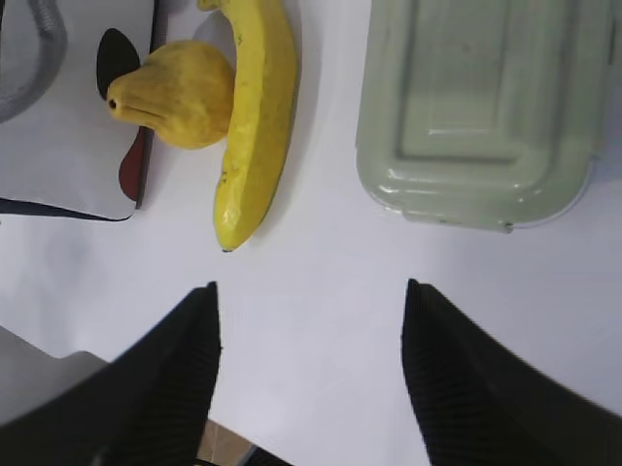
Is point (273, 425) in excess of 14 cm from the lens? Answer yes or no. Yes
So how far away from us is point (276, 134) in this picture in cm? 31.2 cm
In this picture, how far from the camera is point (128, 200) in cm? 40.1 cm
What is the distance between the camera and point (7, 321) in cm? 54.8 cm
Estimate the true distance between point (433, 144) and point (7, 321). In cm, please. 54.6 cm
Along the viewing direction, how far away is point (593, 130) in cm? 18.1 cm
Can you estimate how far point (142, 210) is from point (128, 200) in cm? 1.9 cm
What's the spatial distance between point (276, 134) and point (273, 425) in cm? 20.0 cm
